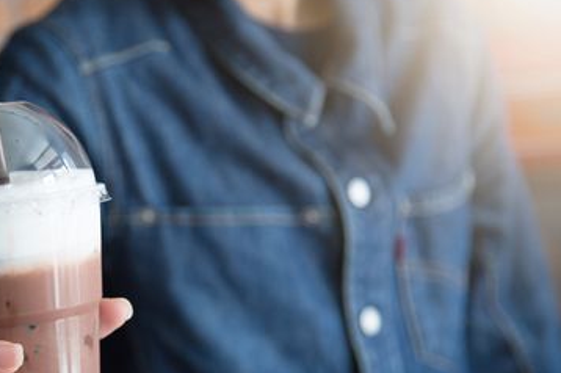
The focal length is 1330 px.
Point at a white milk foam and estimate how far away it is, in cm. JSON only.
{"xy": [3, 223], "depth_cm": 61.1}
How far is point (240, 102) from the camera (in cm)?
88.3
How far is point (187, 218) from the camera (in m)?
0.863
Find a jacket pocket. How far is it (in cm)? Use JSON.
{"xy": [436, 270], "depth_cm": 94.6}
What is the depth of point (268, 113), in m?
0.884
